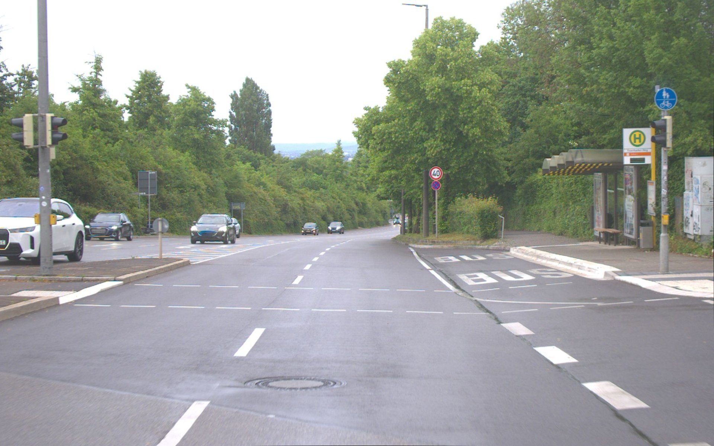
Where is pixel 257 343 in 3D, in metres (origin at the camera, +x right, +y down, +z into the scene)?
(-1.07, 1.37, 14.06)

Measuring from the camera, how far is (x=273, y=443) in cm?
817

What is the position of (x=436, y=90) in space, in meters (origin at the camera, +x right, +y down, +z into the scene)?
(3.70, -5.81, 57.96)

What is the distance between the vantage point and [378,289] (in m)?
23.9

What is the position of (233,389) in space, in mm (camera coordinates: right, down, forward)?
(-991, 1390, 10432)

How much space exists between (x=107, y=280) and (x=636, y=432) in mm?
16450

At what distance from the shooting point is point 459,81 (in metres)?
57.1

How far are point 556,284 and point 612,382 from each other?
12835 millimetres

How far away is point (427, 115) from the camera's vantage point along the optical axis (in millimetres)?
58470

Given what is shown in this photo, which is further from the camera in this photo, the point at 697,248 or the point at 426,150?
the point at 426,150

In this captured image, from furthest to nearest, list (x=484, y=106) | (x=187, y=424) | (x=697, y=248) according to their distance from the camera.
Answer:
(x=484, y=106) > (x=697, y=248) > (x=187, y=424)

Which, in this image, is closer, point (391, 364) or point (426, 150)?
point (391, 364)

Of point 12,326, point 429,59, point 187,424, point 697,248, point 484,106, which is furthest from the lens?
point 429,59

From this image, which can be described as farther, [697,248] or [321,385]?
[697,248]

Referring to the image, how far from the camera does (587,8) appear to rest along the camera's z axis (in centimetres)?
3970

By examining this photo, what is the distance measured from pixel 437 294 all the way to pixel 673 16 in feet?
44.6

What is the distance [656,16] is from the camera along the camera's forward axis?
32213 millimetres

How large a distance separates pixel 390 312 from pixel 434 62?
41178 mm

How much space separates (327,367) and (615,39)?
76.9ft

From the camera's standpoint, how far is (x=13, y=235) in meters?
30.9

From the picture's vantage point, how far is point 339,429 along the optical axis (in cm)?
862

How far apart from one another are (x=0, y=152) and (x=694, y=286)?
1712 inches

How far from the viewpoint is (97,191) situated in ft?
252
